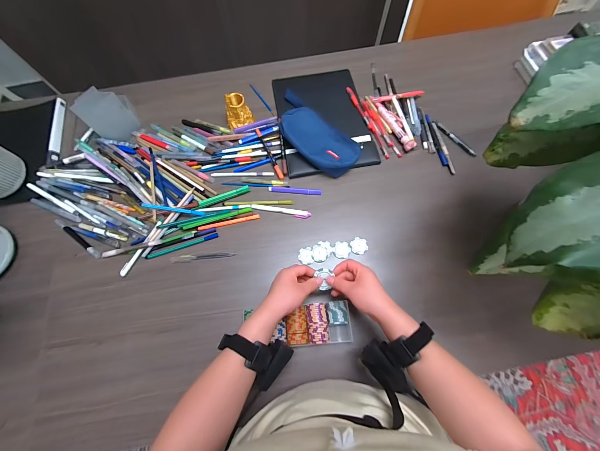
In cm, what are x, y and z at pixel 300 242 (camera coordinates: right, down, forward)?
(0.0, 3.9, 57.4)

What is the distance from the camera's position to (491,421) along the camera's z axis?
288 mm

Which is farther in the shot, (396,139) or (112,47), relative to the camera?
(112,47)

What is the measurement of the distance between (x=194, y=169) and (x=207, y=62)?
4.407ft

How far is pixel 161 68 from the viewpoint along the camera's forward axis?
1.49 metres

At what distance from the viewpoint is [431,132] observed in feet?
2.16

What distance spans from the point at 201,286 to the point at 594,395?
160.1cm

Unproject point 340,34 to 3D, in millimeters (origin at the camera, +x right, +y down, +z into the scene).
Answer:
(248, -1162, 1552)

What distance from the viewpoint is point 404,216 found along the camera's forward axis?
586 mm

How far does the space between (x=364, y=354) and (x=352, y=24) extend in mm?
1796

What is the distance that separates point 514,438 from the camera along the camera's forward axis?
0.898 ft

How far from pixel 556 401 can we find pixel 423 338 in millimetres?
1249

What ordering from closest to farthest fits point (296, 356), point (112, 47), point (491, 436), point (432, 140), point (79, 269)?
point (491, 436) → point (296, 356) → point (79, 269) → point (432, 140) → point (112, 47)

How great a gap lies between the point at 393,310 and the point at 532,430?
48.61 inches

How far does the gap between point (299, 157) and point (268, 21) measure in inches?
53.35

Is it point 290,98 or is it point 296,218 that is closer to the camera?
point 296,218

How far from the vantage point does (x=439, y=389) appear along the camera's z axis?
0.32m

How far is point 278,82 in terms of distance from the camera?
73.2 centimetres

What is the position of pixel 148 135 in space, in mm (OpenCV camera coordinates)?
(-406, -241, 682)

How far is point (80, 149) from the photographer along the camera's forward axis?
0.67 metres

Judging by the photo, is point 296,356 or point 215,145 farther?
point 215,145

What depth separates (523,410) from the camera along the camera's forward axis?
40.93 inches

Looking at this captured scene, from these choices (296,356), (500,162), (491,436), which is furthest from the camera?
(296,356)
